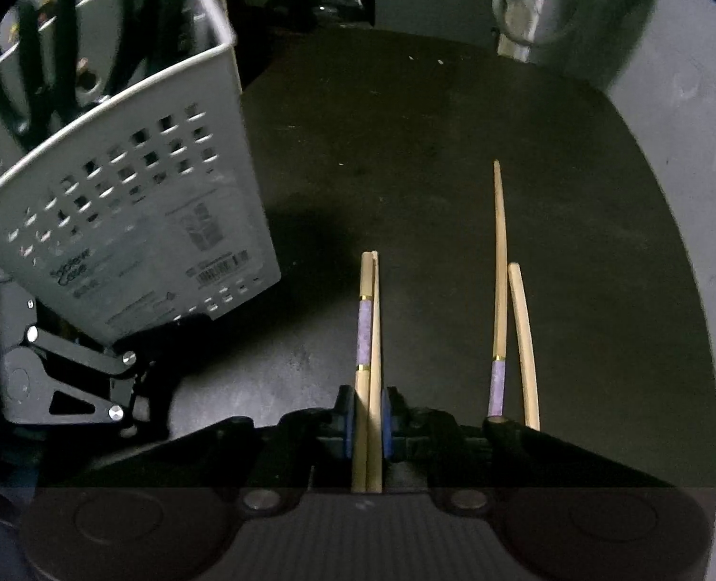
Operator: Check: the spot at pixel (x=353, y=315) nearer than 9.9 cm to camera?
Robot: no
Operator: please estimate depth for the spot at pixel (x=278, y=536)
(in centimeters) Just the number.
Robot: 4.6
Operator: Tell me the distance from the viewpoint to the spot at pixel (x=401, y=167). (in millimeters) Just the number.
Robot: 271
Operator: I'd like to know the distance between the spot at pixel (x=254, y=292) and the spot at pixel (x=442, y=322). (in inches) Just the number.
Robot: 4.4
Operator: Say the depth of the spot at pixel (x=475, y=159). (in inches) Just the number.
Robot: 11.0
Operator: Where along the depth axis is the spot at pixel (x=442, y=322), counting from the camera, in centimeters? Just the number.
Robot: 20.3
